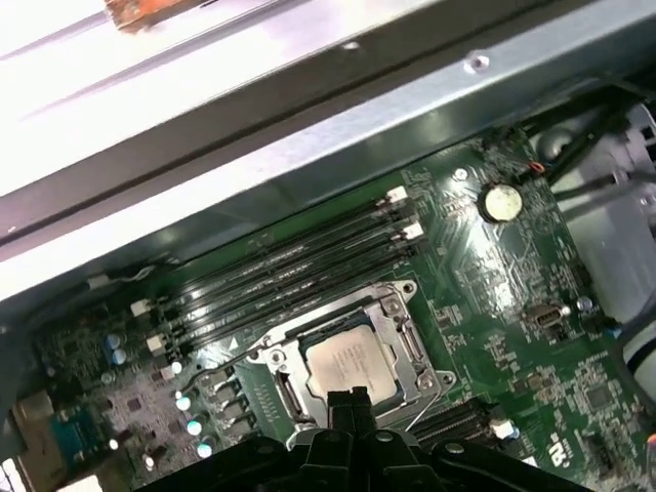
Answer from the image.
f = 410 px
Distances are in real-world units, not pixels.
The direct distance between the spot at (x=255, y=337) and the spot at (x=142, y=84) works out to 17.3cm.
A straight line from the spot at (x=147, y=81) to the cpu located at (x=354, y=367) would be 21.5cm long.
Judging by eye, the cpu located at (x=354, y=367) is 22.0cm from the camera.
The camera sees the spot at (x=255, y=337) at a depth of 22.8cm.
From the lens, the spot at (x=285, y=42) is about 25.4cm away.
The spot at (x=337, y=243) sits 22.5cm from the camera.
